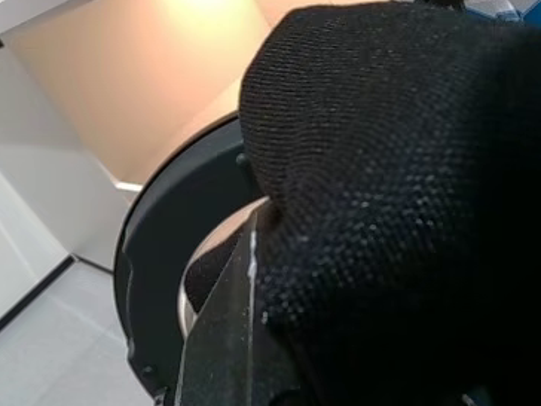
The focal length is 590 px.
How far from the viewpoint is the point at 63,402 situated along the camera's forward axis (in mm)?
1340

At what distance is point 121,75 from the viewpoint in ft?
3.190

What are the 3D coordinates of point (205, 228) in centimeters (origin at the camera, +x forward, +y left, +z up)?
(44.0, 4.9, -1.9)

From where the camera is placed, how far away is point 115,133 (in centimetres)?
99.0

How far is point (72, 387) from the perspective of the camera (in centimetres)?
136.9

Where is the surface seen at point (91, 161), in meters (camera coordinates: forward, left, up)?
(1.008, 0.314, 0.073)

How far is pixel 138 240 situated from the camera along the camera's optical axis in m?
0.462

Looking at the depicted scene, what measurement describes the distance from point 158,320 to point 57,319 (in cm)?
126.0

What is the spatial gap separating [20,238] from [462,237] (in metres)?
1.831

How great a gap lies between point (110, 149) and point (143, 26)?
22.2cm

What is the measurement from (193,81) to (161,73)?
0.072 m

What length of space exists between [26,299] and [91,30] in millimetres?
1118

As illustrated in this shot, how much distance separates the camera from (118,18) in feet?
3.113

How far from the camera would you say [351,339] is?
75 mm

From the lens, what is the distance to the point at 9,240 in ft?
5.632

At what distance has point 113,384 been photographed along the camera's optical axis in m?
1.310

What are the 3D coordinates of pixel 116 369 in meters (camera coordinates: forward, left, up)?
(1.340, 0.349, -0.377)
